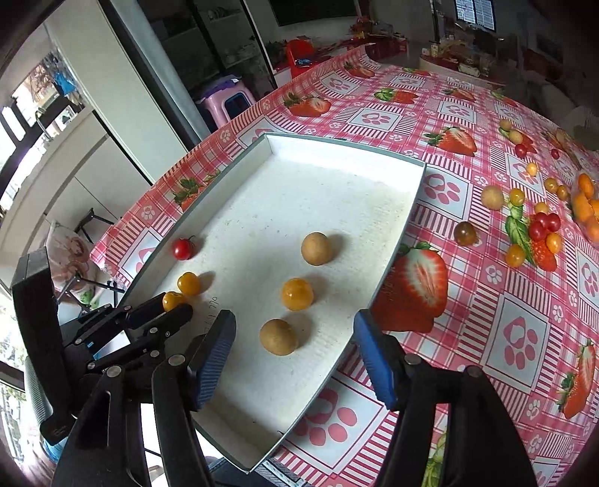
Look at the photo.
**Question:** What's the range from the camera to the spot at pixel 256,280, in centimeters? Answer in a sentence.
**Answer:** The distance between the lens and the spot at pixel 256,280 is 20.1 centimeters.

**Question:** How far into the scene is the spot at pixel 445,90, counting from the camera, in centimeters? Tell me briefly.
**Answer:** The spot at pixel 445,90 sits 32.3 centimeters from the camera.

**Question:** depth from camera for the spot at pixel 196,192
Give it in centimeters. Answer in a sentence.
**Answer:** The spot at pixel 196,192 is at a depth of 28.0 centimeters.

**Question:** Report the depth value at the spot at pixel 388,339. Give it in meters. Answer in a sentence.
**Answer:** From the lens, the spot at pixel 388,339 is about 0.087 meters away.

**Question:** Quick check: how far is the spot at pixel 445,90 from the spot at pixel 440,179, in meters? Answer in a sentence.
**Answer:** A string stretched from the spot at pixel 445,90 to the spot at pixel 440,179 would measure 0.347 meters.

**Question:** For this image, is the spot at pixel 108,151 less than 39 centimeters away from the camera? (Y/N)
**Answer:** N

